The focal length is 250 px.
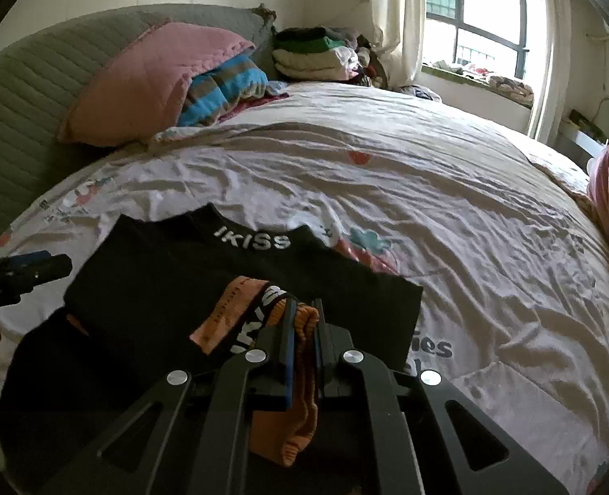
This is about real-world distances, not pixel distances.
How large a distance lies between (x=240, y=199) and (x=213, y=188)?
0.064m

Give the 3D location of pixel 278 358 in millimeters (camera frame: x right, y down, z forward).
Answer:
(-8, 36, 77)

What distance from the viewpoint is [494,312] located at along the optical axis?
0.209 metres

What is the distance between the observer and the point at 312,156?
45.0 cm

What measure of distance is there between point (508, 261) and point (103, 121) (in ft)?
3.088

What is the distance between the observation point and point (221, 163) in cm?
44.4

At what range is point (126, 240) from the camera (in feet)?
0.911

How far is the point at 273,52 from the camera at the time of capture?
1315 mm

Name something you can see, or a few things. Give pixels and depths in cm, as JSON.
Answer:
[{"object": "bed cover", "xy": [449, 221], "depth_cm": 31.9}, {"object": "black garment", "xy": [174, 287], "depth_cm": 23.4}]

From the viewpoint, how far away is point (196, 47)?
0.552 m

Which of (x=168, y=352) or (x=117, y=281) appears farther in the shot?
(x=117, y=281)

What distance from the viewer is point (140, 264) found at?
25.6cm

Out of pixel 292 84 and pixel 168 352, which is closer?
pixel 168 352

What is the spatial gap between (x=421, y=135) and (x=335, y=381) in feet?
2.432

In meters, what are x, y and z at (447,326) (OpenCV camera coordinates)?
(0.142, 0.079, 0.212)

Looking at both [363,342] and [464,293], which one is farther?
[464,293]

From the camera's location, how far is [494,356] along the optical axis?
178 mm

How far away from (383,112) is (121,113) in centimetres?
86.5
